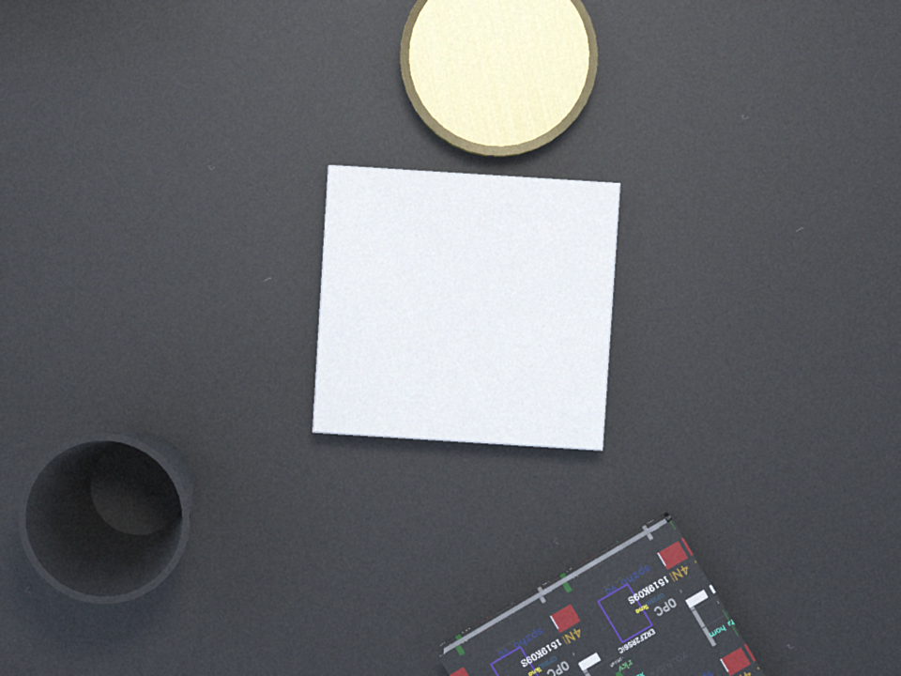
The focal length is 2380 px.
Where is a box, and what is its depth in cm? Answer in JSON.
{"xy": [465, 307], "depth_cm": 103.0}
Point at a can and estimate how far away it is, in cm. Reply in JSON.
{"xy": [498, 70], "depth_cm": 101.9}
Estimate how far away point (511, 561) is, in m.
1.07
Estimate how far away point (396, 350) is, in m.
1.03
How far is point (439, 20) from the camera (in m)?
1.02
